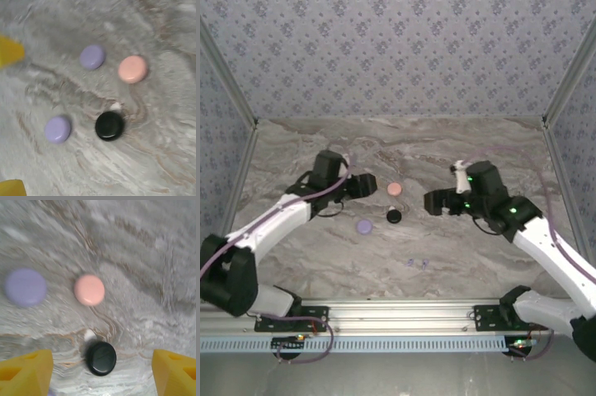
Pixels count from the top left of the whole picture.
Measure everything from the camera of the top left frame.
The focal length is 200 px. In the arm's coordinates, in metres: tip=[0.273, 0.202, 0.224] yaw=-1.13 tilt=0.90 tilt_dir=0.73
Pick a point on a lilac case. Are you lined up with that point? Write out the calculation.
Lilac case: at (57, 129)
Spot straight below the gripper: (176, 190)
Offset right in the image ≈ -0.188 m
Offset up in the image ≈ 0.102 m
Image right, in the arm's axes = (cos(yaw), sin(yaw)) = (cos(-1.13), sin(-1.13)) = (0.427, -0.904)
Image up, in the arm's axes = (-sin(yaw), cos(yaw)) = (0.904, 0.427)
Move = offset right * image right + offset up * image up = -0.188 * (0.427, -0.904) + 0.102 * (0.904, 0.427) = (0.012, 0.214) m
New position = tip + move = (0.273, 0.202) + (0.012, 0.214) = (0.285, 0.416) m
Length of the move = sqrt(0.012^2 + 0.214^2) = 0.214 m
Lined up (within 0.02 m)? 0.214 >= 0.02, so no
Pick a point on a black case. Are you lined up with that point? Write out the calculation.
Black case: at (109, 125)
Spot straight below the gripper: (176, 190)
Offset right in the image ≈ -0.090 m
Offset up in the image ≈ 0.097 m
Image right, in the arm's axes = (cos(yaw), sin(yaw)) = (cos(-1.13), sin(-1.13)) = (0.427, -0.904)
Image up, in the arm's axes = (-sin(yaw), cos(yaw)) = (0.904, 0.427)
Move = offset right * image right + offset up * image up = -0.090 * (0.427, -0.904) + 0.097 * (0.904, 0.427) = (0.049, 0.123) m
New position = tip + move = (0.273, 0.202) + (0.049, 0.123) = (0.322, 0.325) m
Length of the move = sqrt(0.049^2 + 0.123^2) = 0.132 m
Lined up (within 0.02 m)? 0.132 >= 0.02, so no
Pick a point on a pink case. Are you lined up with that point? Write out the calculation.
Pink case: at (133, 69)
Spot straight below the gripper: (176, 190)
Offset right in the image ≈ -0.047 m
Offset up in the image ≈ 0.188 m
Image right, in the arm's axes = (cos(yaw), sin(yaw)) = (cos(-1.13), sin(-1.13)) = (0.427, -0.904)
Image up, in the arm's axes = (-sin(yaw), cos(yaw)) = (0.904, 0.427)
Move = offset right * image right + offset up * image up = -0.047 * (0.427, -0.904) + 0.188 * (0.904, 0.427) = (0.150, 0.123) m
New position = tip + move = (0.273, 0.202) + (0.150, 0.123) = (0.423, 0.325) m
Length of the move = sqrt(0.150^2 + 0.123^2) = 0.194 m
Lined up (within 0.02 m)? 0.194 >= 0.02, so no
